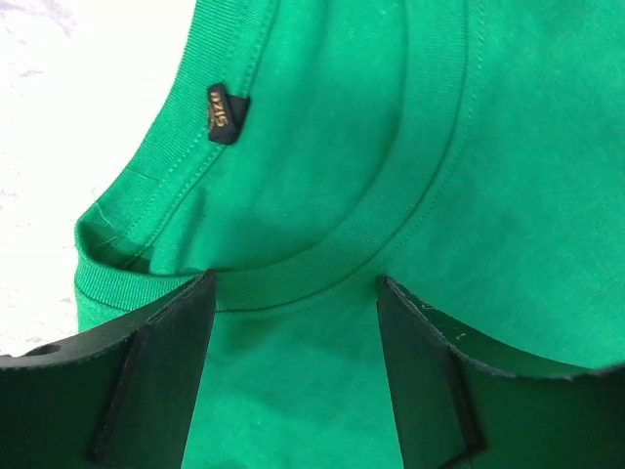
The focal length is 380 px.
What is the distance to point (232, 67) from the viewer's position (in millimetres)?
125

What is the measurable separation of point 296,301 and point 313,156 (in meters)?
0.056

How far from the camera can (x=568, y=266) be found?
145 millimetres

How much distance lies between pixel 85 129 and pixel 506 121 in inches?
5.80

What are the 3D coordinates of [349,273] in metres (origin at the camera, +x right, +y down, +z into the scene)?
(0.014, 0.014, 0.146)

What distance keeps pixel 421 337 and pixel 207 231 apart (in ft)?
0.294

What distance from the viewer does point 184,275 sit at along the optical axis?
5.85 inches

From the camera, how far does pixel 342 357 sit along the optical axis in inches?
6.43

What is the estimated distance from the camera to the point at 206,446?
0.598ft

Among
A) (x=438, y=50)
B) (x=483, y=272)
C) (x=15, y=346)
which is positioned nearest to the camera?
(x=438, y=50)

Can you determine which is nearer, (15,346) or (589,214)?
(589,214)

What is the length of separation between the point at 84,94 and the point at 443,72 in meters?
0.122

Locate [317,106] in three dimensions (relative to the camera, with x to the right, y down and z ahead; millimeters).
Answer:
(2, -44, 130)

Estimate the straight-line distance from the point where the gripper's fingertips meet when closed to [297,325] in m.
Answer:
0.020

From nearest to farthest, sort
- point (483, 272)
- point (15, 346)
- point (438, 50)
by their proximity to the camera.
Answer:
point (438, 50), point (483, 272), point (15, 346)

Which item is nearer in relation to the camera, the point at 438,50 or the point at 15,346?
the point at 438,50

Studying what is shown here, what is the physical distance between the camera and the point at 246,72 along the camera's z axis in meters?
0.125

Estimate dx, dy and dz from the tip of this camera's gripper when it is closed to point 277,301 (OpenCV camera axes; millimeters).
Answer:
(-7, 8, 2)

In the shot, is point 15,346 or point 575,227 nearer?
point 575,227

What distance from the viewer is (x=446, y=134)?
0.426 ft

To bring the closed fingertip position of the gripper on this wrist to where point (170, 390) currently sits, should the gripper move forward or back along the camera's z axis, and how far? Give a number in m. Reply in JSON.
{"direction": "back", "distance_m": 0.047}

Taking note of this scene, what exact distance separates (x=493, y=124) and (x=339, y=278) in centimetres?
7.7

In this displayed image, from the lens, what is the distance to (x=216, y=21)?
0.120 metres

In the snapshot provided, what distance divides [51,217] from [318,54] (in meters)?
0.119

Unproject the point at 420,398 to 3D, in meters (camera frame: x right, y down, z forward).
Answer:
(0.026, 0.039, 0.092)

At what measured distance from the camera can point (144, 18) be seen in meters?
0.122

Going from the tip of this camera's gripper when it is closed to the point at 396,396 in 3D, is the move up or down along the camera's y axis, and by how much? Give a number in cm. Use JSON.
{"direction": "down", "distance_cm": 3.1}
